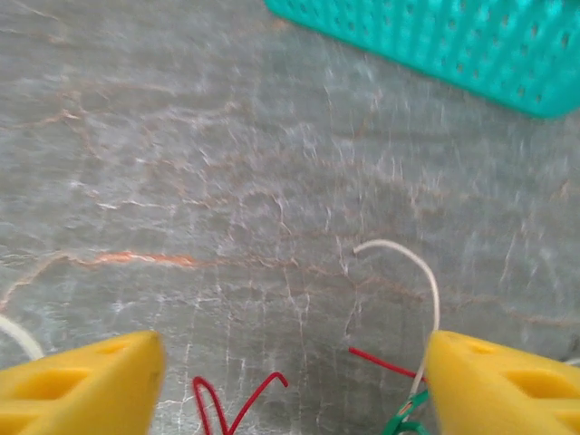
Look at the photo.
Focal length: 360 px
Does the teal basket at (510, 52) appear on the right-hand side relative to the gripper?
Yes.
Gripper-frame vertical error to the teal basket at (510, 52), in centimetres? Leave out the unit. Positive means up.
6.9
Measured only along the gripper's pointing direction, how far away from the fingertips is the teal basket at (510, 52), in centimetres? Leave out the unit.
10.1
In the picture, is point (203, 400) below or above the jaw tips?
Below.
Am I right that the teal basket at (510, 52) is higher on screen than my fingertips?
Yes.
